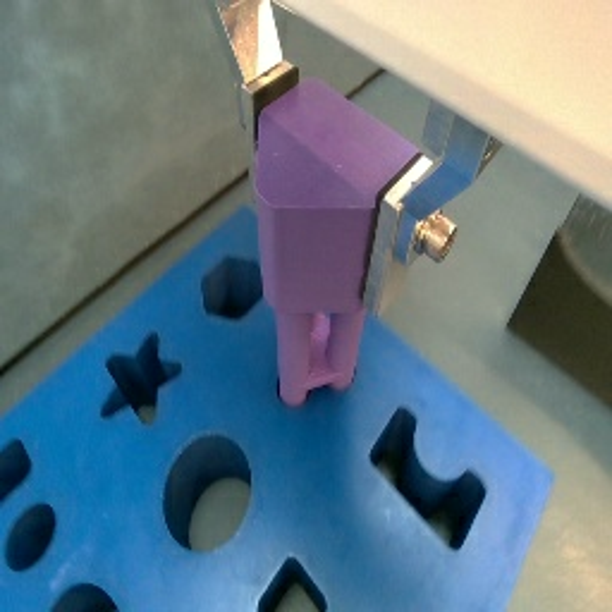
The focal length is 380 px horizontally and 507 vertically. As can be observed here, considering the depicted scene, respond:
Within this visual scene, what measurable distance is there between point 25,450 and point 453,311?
28.5cm

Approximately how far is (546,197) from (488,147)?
0.322 metres

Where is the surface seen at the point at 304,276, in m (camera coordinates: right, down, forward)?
(0.002, -0.009, 0.141)

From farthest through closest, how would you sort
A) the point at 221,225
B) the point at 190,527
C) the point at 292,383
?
the point at 221,225
the point at 190,527
the point at 292,383

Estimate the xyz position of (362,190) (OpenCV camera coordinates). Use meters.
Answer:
(0.021, -0.029, 0.123)

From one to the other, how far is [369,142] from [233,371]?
12.3 cm

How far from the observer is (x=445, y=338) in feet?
0.904

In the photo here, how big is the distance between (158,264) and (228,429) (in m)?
0.176

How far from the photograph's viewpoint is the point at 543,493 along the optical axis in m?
0.173

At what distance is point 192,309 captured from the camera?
234 millimetres

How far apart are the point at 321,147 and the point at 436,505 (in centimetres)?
15.2

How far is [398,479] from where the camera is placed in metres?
0.220

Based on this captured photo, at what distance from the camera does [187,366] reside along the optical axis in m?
0.214

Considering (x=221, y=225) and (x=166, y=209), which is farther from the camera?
(x=166, y=209)

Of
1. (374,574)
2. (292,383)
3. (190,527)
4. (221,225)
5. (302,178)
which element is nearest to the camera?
(302,178)

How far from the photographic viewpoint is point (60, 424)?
0.654 feet

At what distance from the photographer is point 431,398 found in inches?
7.83

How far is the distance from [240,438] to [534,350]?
216 mm

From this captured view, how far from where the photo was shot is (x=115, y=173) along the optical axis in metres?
0.321

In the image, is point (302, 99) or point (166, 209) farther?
point (166, 209)

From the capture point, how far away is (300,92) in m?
0.148

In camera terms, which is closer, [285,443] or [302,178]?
[302,178]

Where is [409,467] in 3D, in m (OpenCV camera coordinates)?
(0.058, 0.063, 0.196)
